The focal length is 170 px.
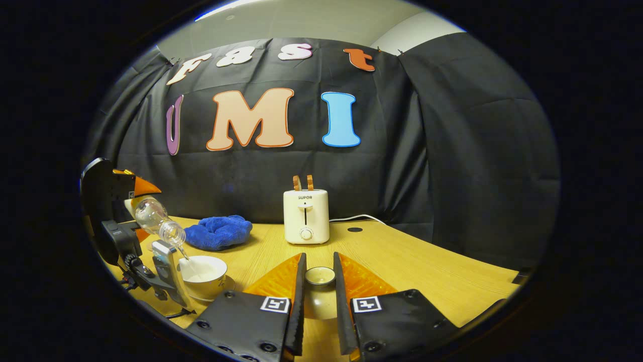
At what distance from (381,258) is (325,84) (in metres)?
0.855

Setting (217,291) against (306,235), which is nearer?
(217,291)

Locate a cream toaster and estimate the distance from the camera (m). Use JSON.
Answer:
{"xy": [306, 216], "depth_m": 0.445}

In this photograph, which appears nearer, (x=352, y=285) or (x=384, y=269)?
(x=352, y=285)

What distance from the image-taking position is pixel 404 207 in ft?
2.227

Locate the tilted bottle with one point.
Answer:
(159, 223)

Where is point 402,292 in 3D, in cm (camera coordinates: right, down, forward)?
(4.5, 6.8, 6.2)

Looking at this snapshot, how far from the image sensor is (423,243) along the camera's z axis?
0.371 m

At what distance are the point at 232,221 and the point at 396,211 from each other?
66.9cm

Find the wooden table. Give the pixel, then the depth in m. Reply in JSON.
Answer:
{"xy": [427, 271], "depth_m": 0.223}

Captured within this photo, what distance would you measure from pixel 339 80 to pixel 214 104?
64.5cm

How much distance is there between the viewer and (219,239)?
0.342 m

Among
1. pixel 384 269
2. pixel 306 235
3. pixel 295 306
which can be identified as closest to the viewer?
pixel 295 306

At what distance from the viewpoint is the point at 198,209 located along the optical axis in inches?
23.84

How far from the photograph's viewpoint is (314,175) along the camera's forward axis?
0.688 m

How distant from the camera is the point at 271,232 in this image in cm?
58.1

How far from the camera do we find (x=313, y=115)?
2.189 feet

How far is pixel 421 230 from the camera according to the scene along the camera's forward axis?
24.51 inches

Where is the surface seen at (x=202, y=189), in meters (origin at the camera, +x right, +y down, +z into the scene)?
(-0.542, 0.021, 0.592)

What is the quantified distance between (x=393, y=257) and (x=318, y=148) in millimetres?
547

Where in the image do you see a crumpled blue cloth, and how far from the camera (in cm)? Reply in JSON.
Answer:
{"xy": [219, 233], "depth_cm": 36.5}

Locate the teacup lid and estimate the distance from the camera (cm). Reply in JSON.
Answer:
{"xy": [320, 276], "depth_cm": 11.2}
